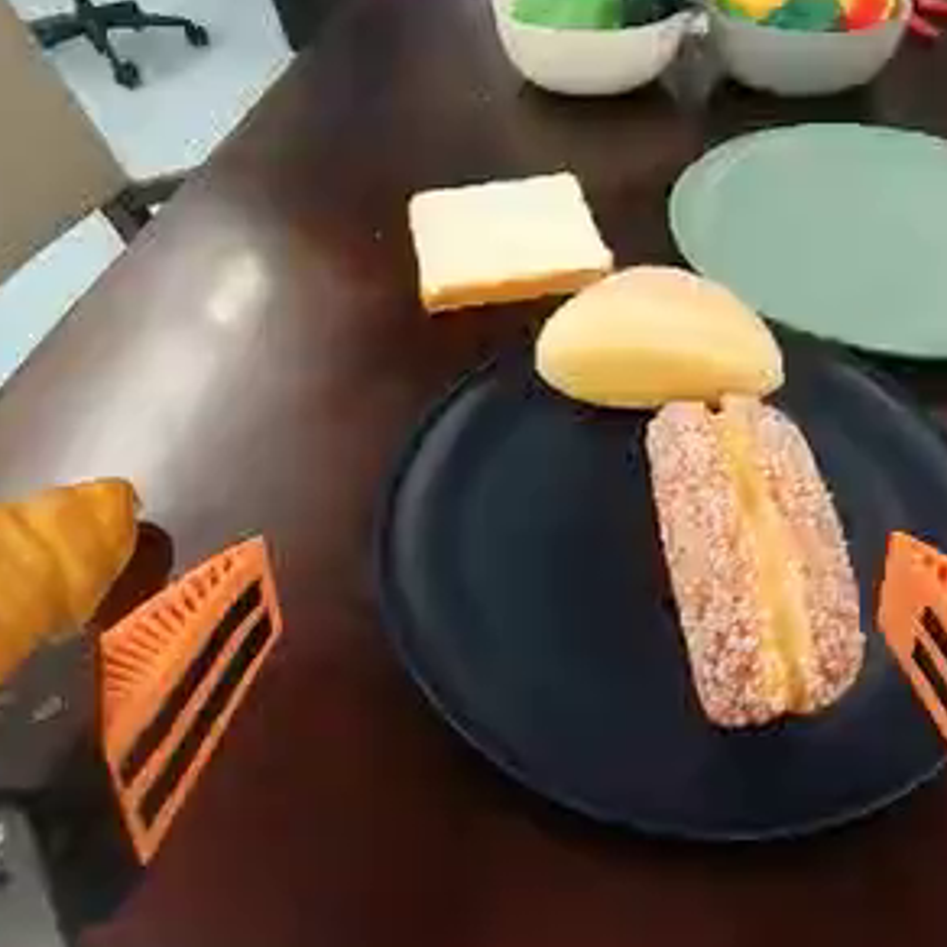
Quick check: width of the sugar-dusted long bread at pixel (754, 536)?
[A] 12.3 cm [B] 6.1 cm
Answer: B
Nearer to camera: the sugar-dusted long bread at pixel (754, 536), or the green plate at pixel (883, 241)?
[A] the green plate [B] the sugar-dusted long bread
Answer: B
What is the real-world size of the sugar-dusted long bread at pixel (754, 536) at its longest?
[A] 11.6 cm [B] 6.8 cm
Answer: A
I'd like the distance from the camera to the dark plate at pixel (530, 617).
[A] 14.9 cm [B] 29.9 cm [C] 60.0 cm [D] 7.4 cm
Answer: B
